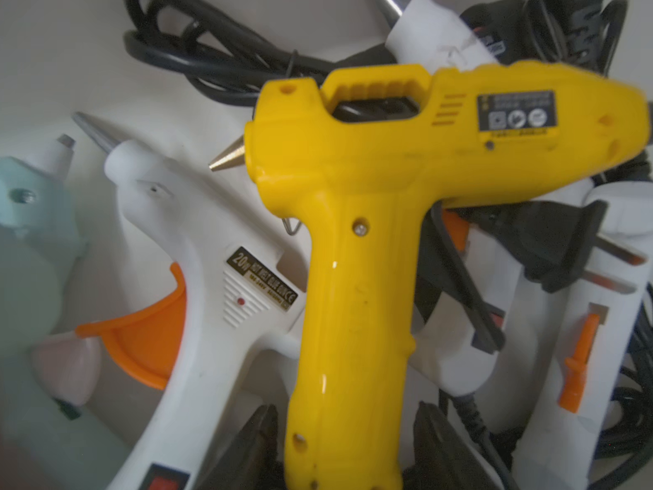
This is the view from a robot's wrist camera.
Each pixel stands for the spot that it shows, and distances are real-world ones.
<question>Between point (432, 61) and point (73, 125), how far is it? Round it.</question>
<answer>Approx. 14 centimetres</answer>
<question>Which of the two, point (502, 214) or point (349, 369), is further from the camera?</question>
<answer>Point (502, 214)</answer>
<question>Report the depth value at point (310, 474). Round it.</question>
<answer>Approx. 7 centimetres</answer>
<question>I'd like the distance from the camera to point (432, 61). Round it.</question>
<answer>Approx. 11 centimetres</answer>
<question>Tell me the distance from the viewpoint to point (73, 125). Round it.</question>
<answer>Approx. 11 centimetres</answer>
<question>I want the one farther from the camera, point (325, 323) or point (584, 349).</question>
<answer>Point (584, 349)</answer>
<question>How far would I have to move to get from point (325, 323) to point (502, 214) in a straight line? Round it.</question>
<answer>Approx. 8 centimetres</answer>
